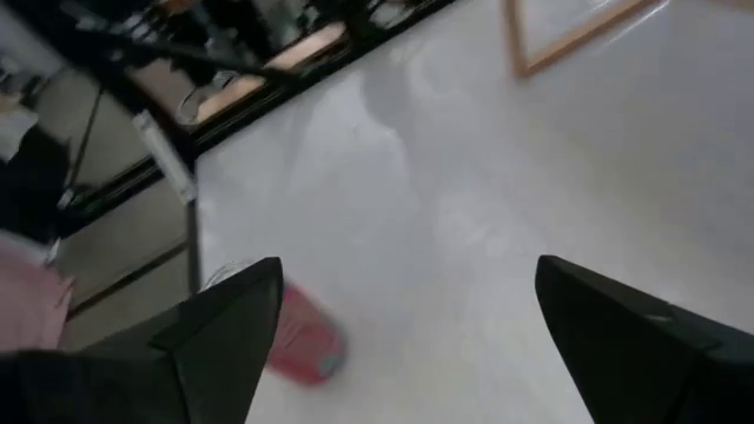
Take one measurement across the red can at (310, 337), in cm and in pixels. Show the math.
Real size ≈ 6.7 cm
Edge pixels: (300, 383), (318, 304)
Size in the image = √((318 - 300)² + (383 - 304)²) = 81 px
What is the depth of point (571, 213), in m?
0.339
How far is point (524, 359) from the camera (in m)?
0.284
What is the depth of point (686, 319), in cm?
7.1
